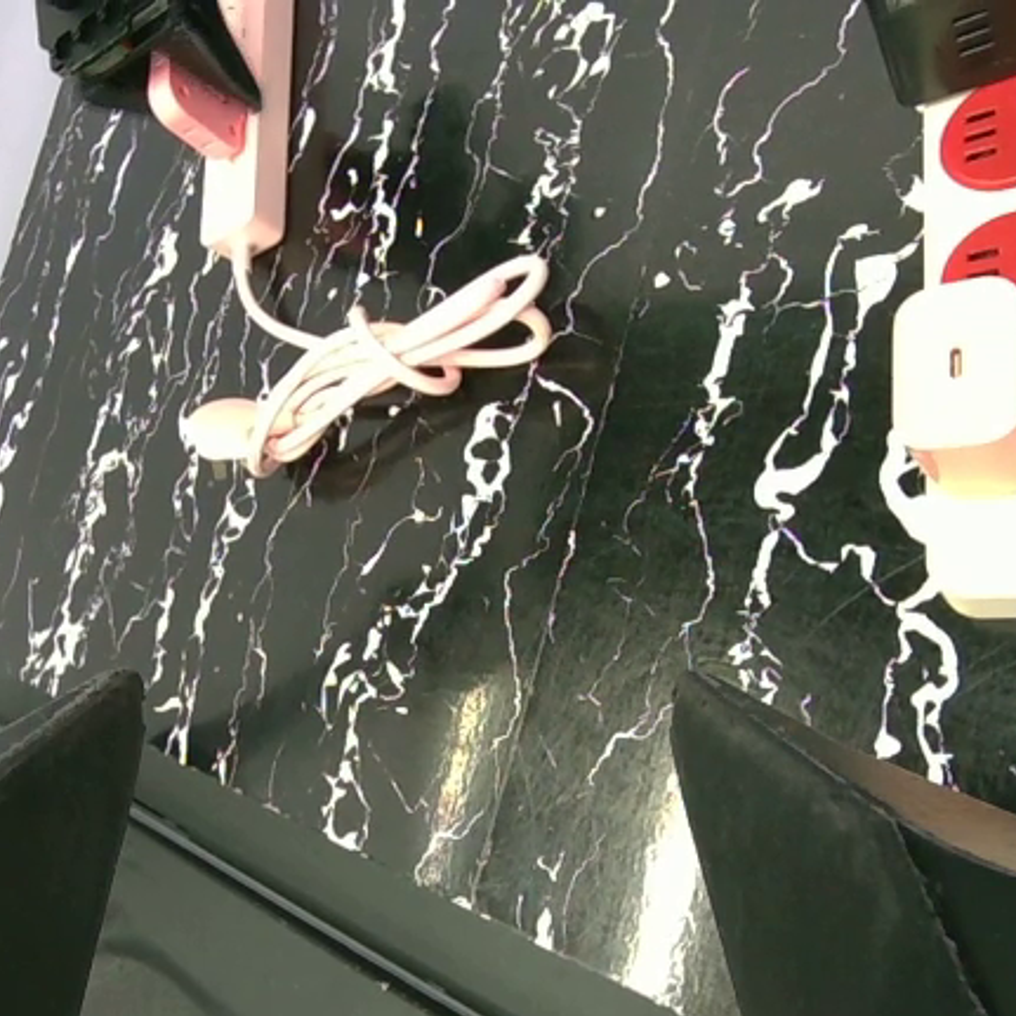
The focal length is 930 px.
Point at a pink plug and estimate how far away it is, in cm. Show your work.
Position in the image: (187, 107)
Edge pixels: (148, 84), (242, 143)
Size in the image = sqrt((242 - 148)**2 + (143 - 84)**2) = 111 px
True size ~ 5.8 cm
Distance from the camera = focal length * true size / size in the image = 930 * 5.8 / 111 = 48.6 cm
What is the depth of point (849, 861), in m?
0.089
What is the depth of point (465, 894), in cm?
35.9
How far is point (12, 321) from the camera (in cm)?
72.0
